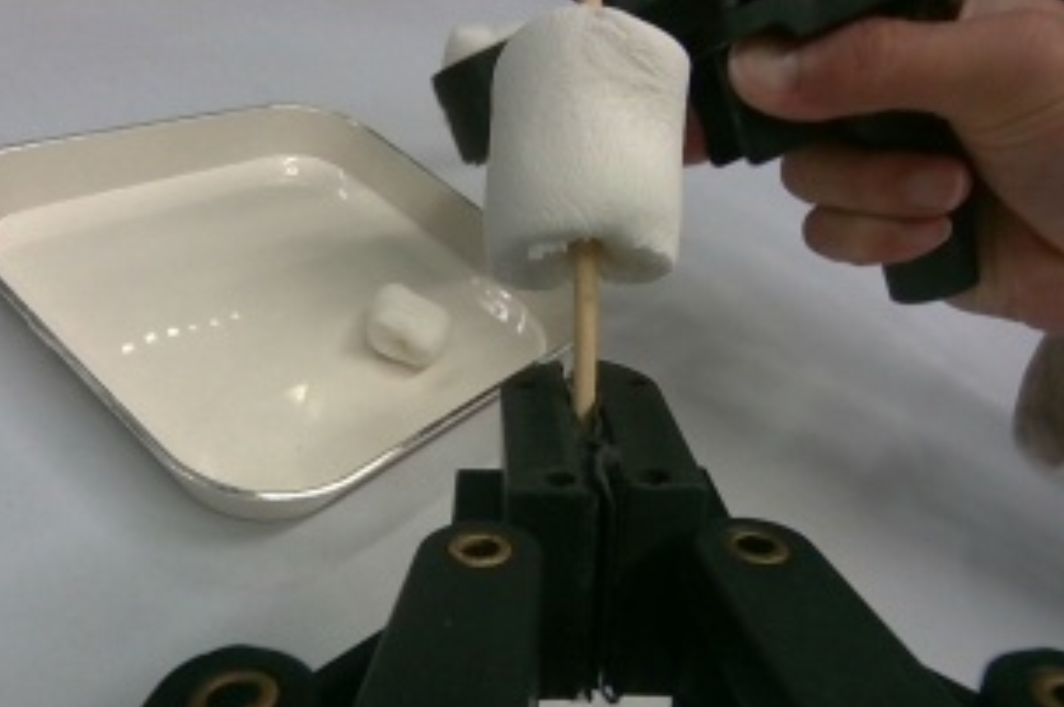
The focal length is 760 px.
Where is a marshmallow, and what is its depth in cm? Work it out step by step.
Position in the image: (589, 71)
Edge pixels: (491, 144), (680, 154)
Apparent size = √((680 − 491)² + (154 − 144)²) = 189 px
Physical size ≈ 2.9 cm
Distance = focal length × physical size ÷ apparent size = 760 × 2.9 ÷ 189 = 11.7 cm
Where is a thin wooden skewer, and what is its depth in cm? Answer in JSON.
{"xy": [586, 250], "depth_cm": 11.9}
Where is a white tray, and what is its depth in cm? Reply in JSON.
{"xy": [187, 243], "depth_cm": 24.2}
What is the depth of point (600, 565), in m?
0.084
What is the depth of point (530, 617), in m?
0.065
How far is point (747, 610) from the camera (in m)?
0.065
